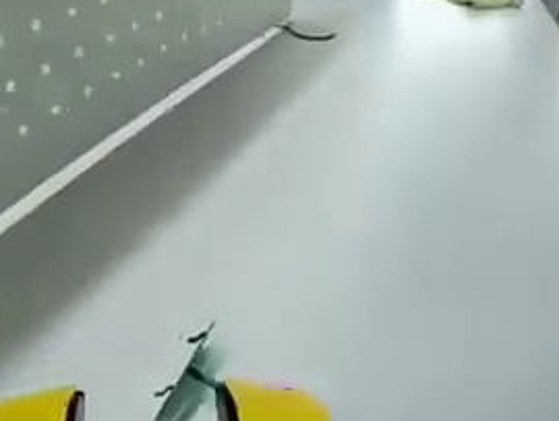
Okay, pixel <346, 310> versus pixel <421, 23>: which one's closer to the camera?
Pixel <346, 310>

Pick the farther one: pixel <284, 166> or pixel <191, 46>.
Pixel <191, 46>

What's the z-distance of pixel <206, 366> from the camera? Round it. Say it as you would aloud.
Seventeen centimetres

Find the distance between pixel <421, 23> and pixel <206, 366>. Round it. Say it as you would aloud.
Fifty-four centimetres

